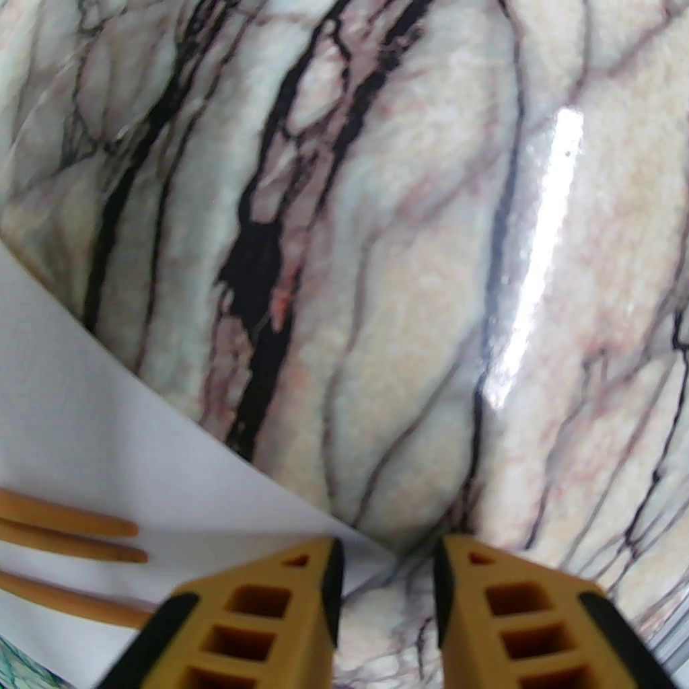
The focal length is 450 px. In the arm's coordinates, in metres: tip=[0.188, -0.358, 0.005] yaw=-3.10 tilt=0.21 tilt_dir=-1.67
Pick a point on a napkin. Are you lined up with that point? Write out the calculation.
Napkin: pixel (99, 437)
Spot straight below the gripper: (366, 538)
Error right in the image ~ -0.057 m
Error up in the image ~ 0.024 m
Image right, in the arm's axes = (cos(yaw), sin(yaw)) = (cos(-3.10), sin(-3.10)) = (-0.999, -0.042)
Image up, in the arm's axes = (-sin(yaw), cos(yaw)) = (0.042, -0.999)
Move = error right * image right + error up * image up = -0.057 * (-0.999, -0.042) + 0.024 * (0.042, -0.999) = (0.058, -0.022) m
Target = tip + move = (0.188, -0.358) + (0.058, -0.022) = (0.246, -0.380) m
Length of the move = sqrt(0.058**2 + (-0.022)**2) = 0.062 m
Lined up (within 0.02 m)? 0.062 >= 0.02, so no
